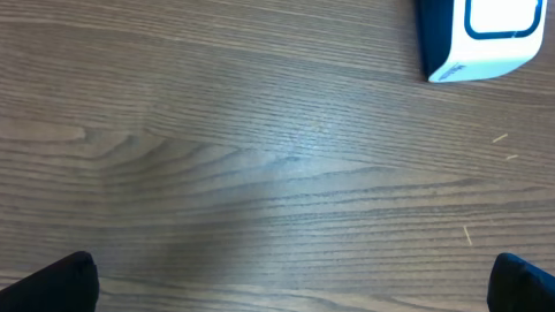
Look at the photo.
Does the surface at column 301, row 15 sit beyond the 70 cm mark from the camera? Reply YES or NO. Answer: NO
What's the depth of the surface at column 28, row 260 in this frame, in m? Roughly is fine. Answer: Close to 0.32 m.
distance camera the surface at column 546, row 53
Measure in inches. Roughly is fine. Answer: 15 in.
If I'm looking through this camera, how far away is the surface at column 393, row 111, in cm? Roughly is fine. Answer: Estimated at 36 cm.
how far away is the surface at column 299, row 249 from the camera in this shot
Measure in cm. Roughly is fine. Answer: 34 cm from the camera.
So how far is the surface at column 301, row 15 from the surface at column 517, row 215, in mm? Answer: About 297 mm, straight-line.
